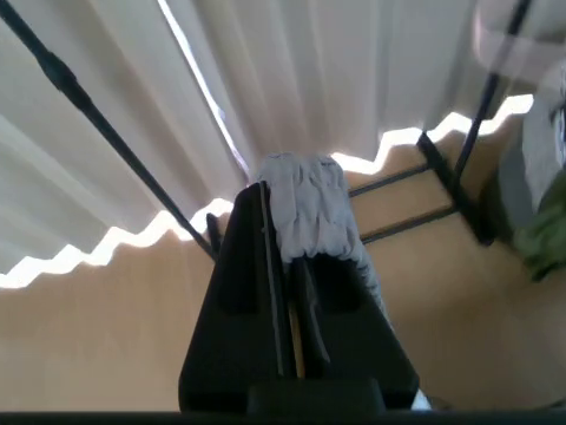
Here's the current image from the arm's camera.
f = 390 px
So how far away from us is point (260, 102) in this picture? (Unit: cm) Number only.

93.3

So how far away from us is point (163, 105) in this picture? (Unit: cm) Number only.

88.5

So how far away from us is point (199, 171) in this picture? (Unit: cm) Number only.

114.9

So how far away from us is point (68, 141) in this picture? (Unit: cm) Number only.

86.1

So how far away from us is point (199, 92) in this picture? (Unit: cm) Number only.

84.0

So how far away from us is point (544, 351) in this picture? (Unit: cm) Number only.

99.0

